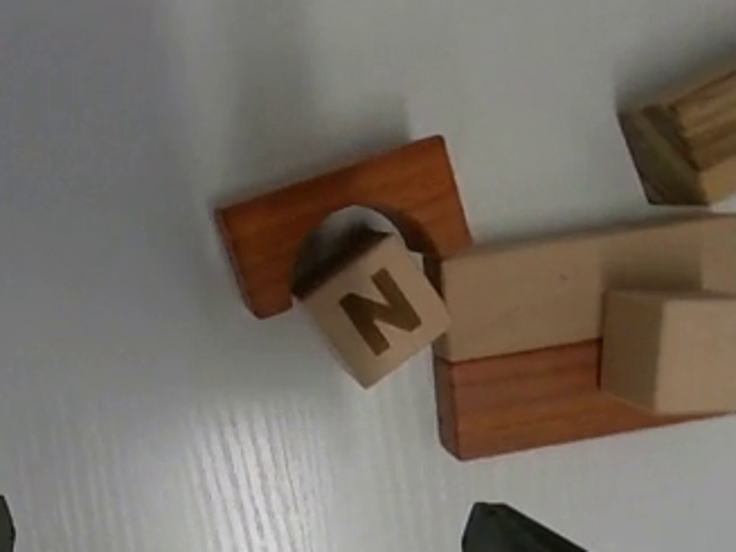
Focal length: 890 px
Question: What horizontal direction, left or right, takes the small cube at (680, 352) to the reddish-brown bar at (523, 408) in this picture?
Answer: left

Question: Is the tan bar at (557, 287) to the left or right of the small cube at (680, 352) in the image?
Answer: left

Question: Toward the tan bar at (557, 287) in the image: is the reddish-brown bar at (523, 408) moved up or down?
Answer: up

